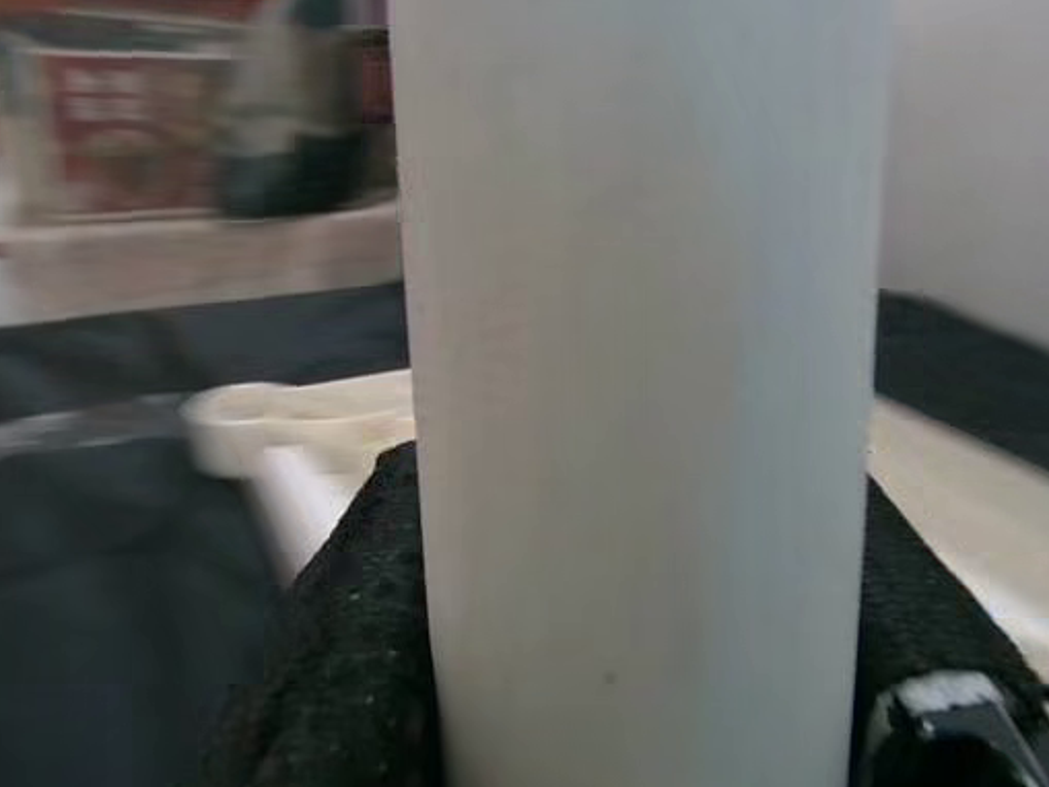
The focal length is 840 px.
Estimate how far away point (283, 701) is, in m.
0.06
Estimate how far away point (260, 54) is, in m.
0.94
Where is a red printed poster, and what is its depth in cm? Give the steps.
Location: (130, 114)
Endpoints: (133, 52), (133, 213)
Span in pixels = 213 - 52 = 161 px
Physical span: about 17.3 cm
Distance = focal length * physical span / span in pixels = 840 * 17.3 / 161 = 90.3 cm
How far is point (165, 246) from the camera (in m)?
0.95
